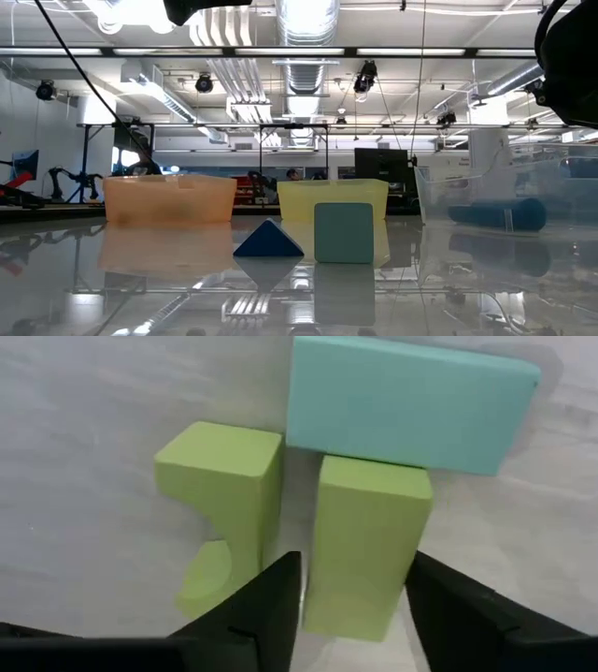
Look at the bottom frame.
teleop here, will the yellow-green bar near (368, 535) fit between the pads at 10 millimeters open?
no
